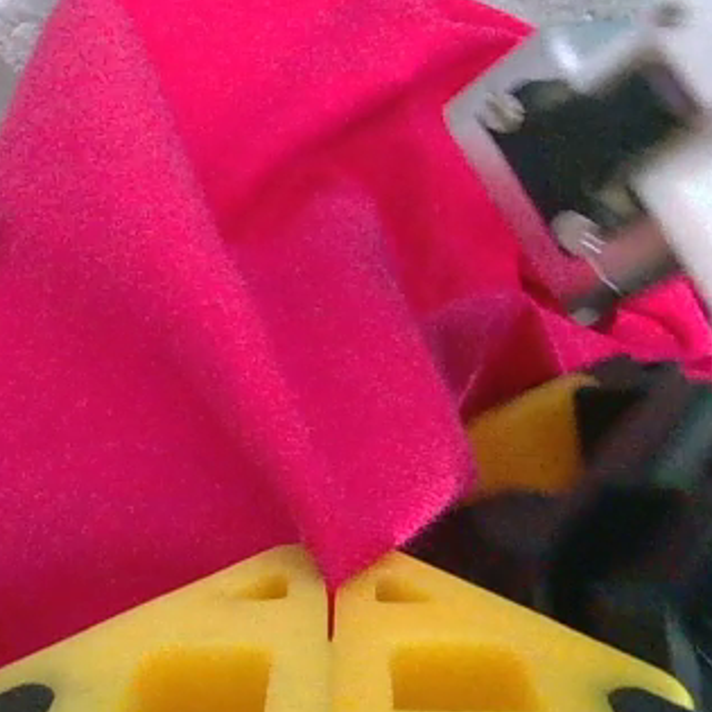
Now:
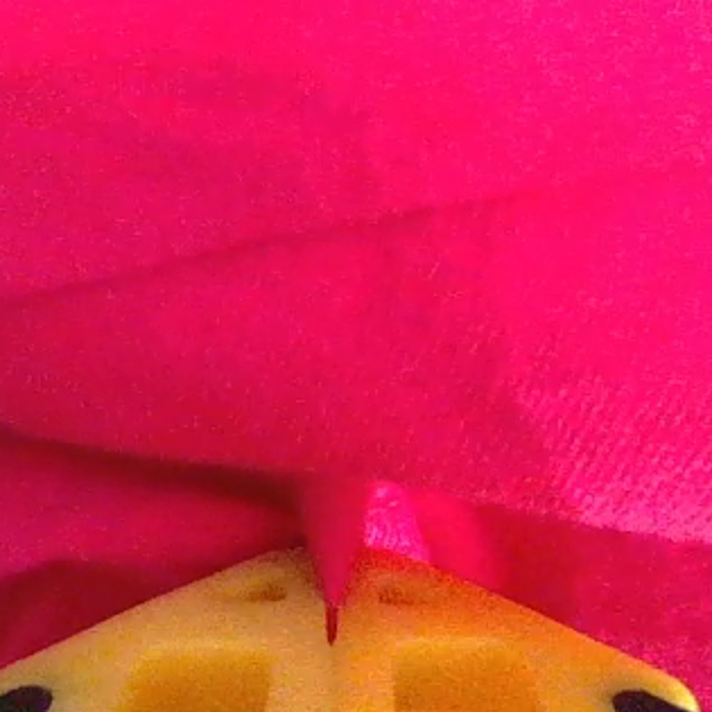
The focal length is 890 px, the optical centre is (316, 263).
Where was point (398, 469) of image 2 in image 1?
[464, 383]
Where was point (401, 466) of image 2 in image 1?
[464, 382]
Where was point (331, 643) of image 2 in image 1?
on the gripper
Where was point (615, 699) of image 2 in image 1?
on the gripper
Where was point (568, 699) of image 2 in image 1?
on the gripper
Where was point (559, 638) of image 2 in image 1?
on the gripper
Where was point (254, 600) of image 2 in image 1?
on the gripper
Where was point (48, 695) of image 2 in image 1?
on the gripper
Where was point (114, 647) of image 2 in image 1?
on the gripper
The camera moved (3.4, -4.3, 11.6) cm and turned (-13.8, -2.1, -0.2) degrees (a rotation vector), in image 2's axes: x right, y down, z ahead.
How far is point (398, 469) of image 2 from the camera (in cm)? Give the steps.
In image 1: (464, 383)
Lens distortion: small
Corrected for the turn = (464, 383) rotated by (13.8, 2.1, 0.2) degrees = (497, 168)
Shift in y = 168 − 469 = -301 px
Pixels from centre = 168 − 263 = -95 px
Depth = (focal length × move down − pixels from centre × move ahead) ÷ shift = (890 × (-4.3) − (-95) × 11.6) ÷ (-301) = (-3827 − (-1102)) ÷ (-301) = -2725 ÷ (-301) = 9.1 cm
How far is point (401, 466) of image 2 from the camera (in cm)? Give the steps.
In image 1: (464, 382)
Lens distortion: small
Corrected for the turn = (464, 382) rotated by (13.8, 2.1, 0.2) degrees = (497, 167)
Shift in y = 167 − 466 = -299 px
Pixels from centre = 167 − 263 = -96 px
Depth = (focal length × move down − pixels from centre × move ahead) ÷ shift = (890 × (-4.3) − (-96) × 11.6) ÷ (-299) = (-3827 − (-1113.6)) ÷ (-299) = -2713.4 ÷ (-299) = 9.1 cm
